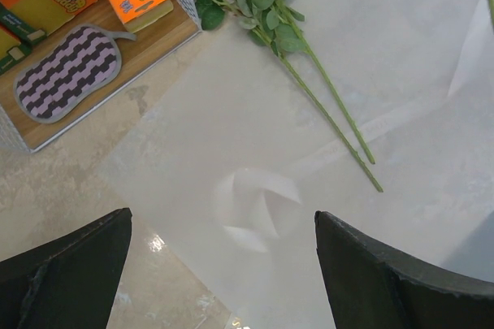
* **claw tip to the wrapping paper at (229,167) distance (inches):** 11
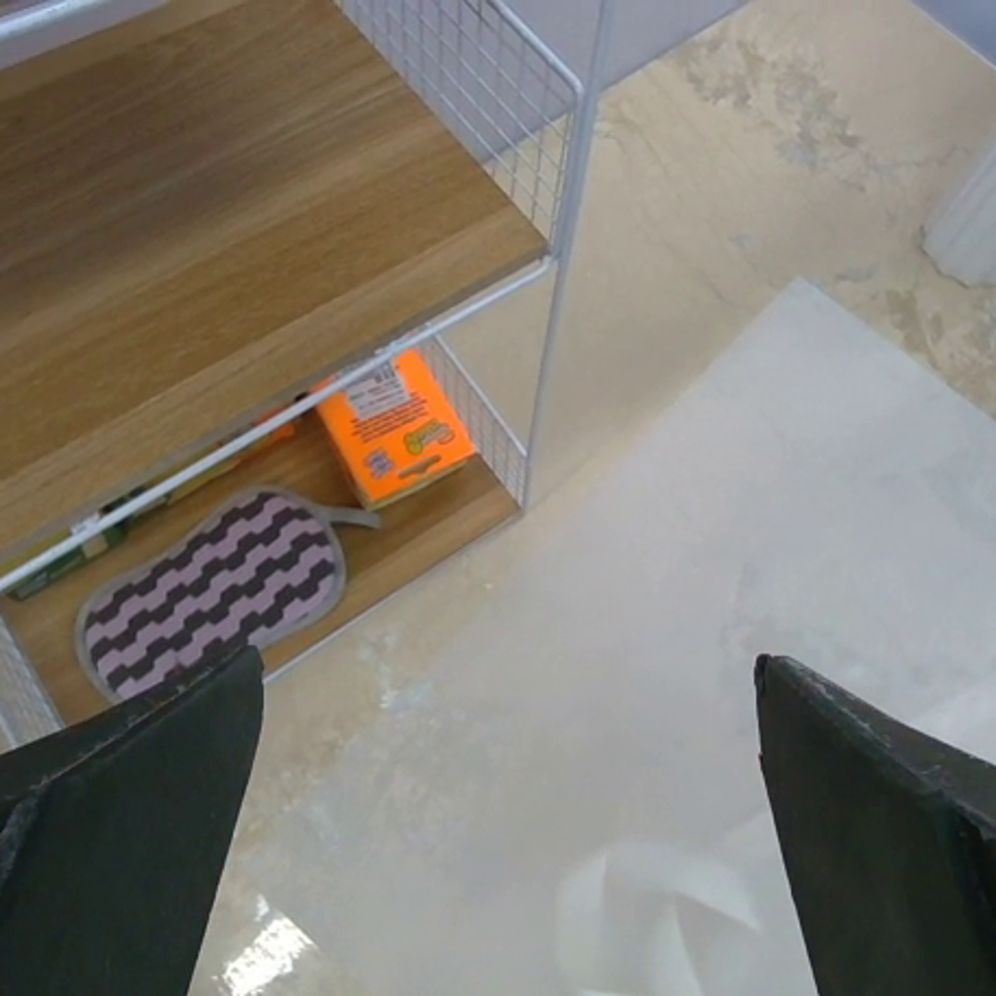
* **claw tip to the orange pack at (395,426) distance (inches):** 15
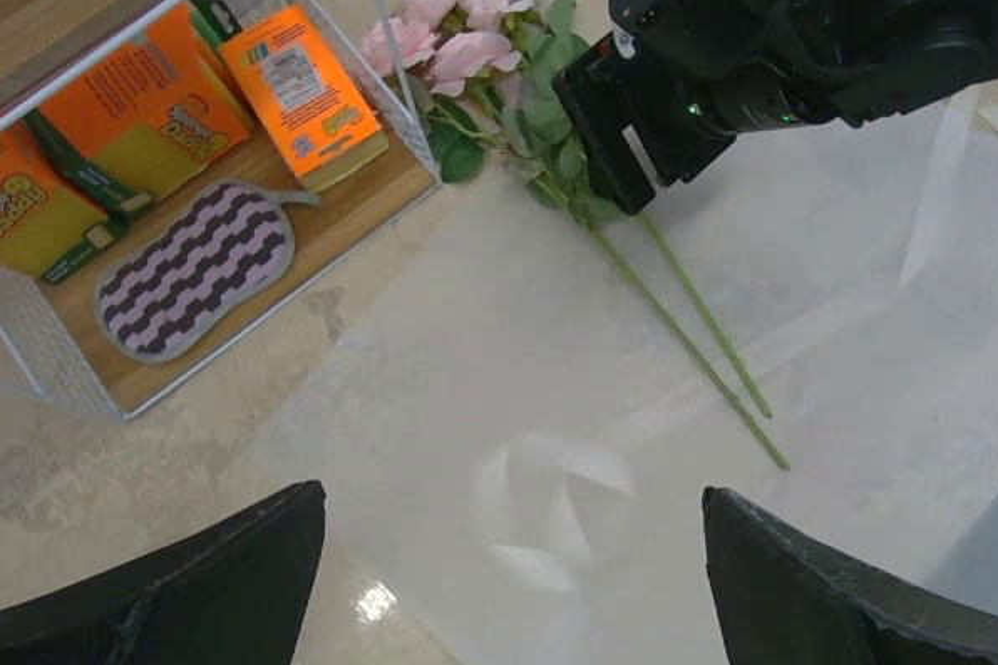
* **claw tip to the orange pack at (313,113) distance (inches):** 16
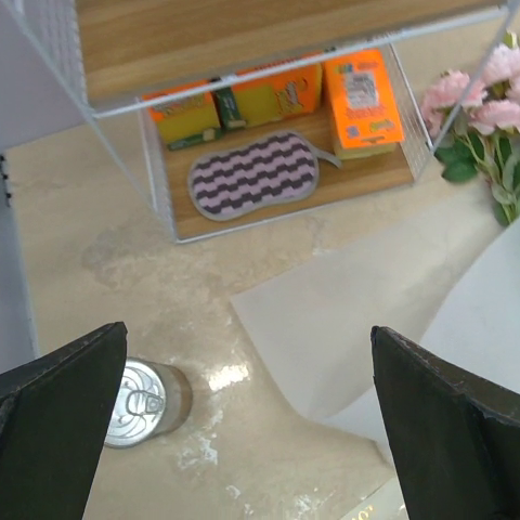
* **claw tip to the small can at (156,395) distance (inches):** 10
